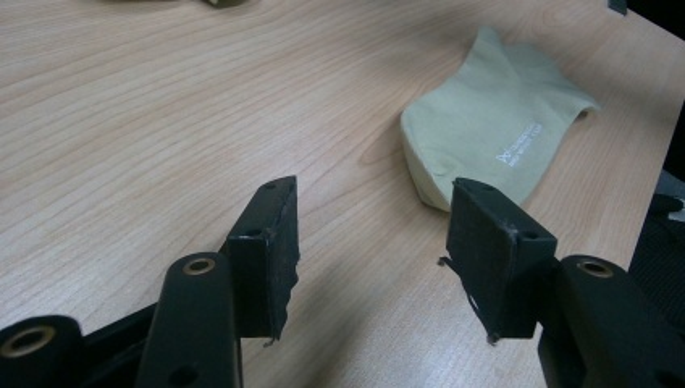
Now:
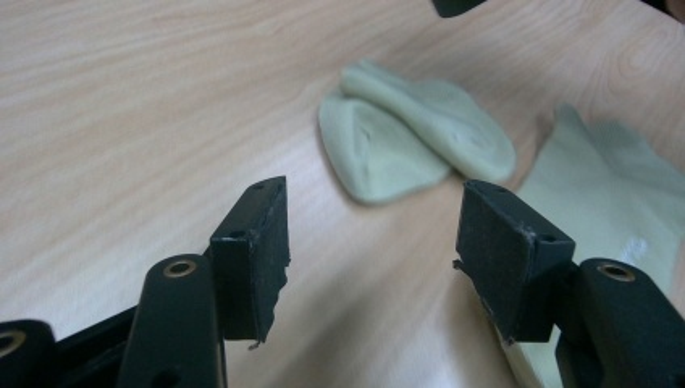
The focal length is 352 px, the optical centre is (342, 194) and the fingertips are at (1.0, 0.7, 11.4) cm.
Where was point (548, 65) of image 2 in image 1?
[482, 8]
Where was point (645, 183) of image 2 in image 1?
[547, 88]
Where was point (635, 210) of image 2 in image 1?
[536, 104]
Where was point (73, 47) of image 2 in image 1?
out of view
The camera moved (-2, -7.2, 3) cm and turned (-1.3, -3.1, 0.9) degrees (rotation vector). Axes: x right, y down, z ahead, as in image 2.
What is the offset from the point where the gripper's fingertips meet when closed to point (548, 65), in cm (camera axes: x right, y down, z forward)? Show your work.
In image 1: (482, 8)
Lens distortion: small
Without the rotation = (482, 8) rotated by (1.3, 3.1, -0.9) degrees = (503, -9)
Shift in y = -9 - 65 = -74 px
Pixels from centre = -9 - 194 = -203 px
Depth = (focal length * move down - pixels from centre * move ahead) / shift = (352 * (-7.2) - (-203) * 3) / (-74) = (-2534.4 - (-609)) / (-74) = -1925.4 / (-74) = 26.0 cm
Right of the camera ~ 15.4 cm
Down from the camera ~ -9.6 cm
From the fingertips = (right, down, depth) - fingertips = (15.4, -9.6, 26.0) - (1.0, 0.7, 11.4) = (14.4, -10.3, 14.6) cm
Would the fingertips close on that exact spot? no
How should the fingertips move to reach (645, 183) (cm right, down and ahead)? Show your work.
In image 1: (547, 88)
Lens distortion: small
Without the rotation = (547, 88) rotated by (1.3, 3.1, -0.9) degrees = (573, 72)
Shift in y = 72 - 183 = -111 px
Pixels from centre = 72 - 194 = -122 px
Depth = (focal length * move down - pixels from centre * move ahead) / shift = (352 * (-7.2) - (-122) * 3) / (-111) = (-2534.4 - (-366)) / (-111) = -2168.4 / (-111) = 19.5 cm
Right of the camera ~ 17.0 cm
Down from the camera ~ -0.6 cm
From the fingertips = (right, down, depth) - fingertips = (17.0, -0.6, 19.5) - (1.0, 0.7, 11.4) = (16.0, -1.3, 8.1) cm
Would the fingertips close on that exact spot? no
